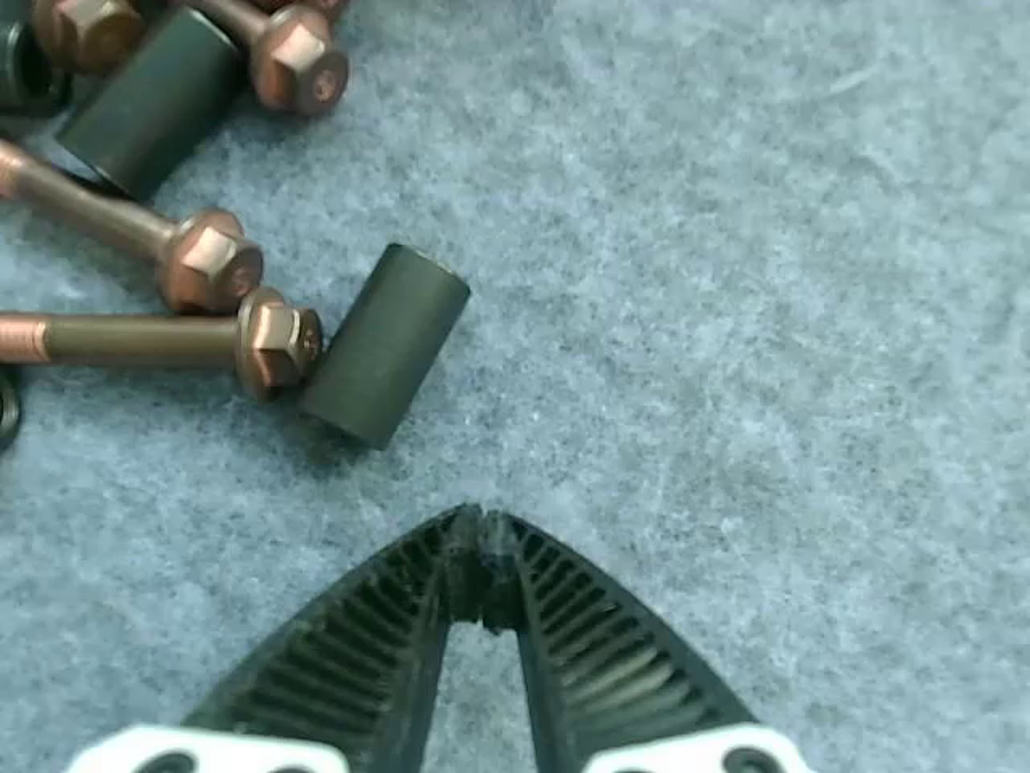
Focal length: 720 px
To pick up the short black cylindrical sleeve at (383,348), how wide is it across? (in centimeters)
roughly 1.7 centimeters
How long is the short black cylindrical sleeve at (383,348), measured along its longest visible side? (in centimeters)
roughly 3.3 centimeters
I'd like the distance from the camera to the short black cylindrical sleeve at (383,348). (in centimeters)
roughly 12.4 centimeters
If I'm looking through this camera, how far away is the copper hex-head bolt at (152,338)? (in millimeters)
roughly 128 millimeters
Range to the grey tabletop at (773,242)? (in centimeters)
roughly 14.4 centimeters
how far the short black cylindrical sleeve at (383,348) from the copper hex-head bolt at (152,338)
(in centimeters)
roughly 4.1 centimeters
